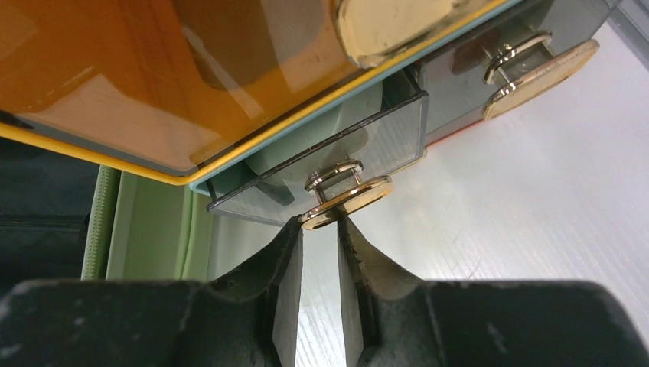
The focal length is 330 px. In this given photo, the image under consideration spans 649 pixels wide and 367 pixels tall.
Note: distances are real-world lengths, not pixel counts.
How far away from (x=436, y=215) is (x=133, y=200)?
188 millimetres

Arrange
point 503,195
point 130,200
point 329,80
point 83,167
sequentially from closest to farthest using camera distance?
1. point 329,80
2. point 130,200
3. point 503,195
4. point 83,167

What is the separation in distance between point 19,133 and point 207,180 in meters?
0.06

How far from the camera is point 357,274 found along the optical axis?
0.08 metres

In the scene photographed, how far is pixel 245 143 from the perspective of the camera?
0.10 meters

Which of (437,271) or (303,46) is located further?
(437,271)

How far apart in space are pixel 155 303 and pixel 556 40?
0.499 ft

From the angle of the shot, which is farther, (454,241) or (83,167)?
(83,167)

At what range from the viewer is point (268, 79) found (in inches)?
3.22

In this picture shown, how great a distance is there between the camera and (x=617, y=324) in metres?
0.03

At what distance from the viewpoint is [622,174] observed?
20.7cm

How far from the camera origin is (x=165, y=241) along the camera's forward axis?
0.18 metres

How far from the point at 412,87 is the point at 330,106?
0.03 meters

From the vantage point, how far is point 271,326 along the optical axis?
0.05m

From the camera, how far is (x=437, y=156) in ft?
0.78

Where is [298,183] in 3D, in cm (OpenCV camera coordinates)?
(-1.0, 0.0, 12.8)

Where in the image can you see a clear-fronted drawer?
[337, 146]

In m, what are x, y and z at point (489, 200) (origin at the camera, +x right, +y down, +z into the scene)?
(0.114, 0.011, 0.225)
